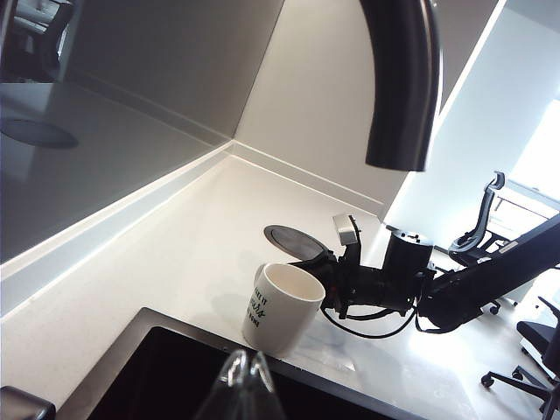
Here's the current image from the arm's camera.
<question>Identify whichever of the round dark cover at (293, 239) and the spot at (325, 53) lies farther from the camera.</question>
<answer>the spot at (325, 53)</answer>
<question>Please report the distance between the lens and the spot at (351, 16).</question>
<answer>119.1 centimetres</answer>
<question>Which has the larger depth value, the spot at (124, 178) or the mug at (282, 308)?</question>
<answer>the spot at (124, 178)</answer>
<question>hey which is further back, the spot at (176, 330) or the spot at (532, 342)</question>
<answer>the spot at (532, 342)</answer>
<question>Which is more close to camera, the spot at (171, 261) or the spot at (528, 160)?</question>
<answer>the spot at (171, 261)</answer>
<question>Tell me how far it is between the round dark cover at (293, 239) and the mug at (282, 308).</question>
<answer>41.9 centimetres</answer>
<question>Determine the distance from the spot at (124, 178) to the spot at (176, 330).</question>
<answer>26.7 centimetres</answer>
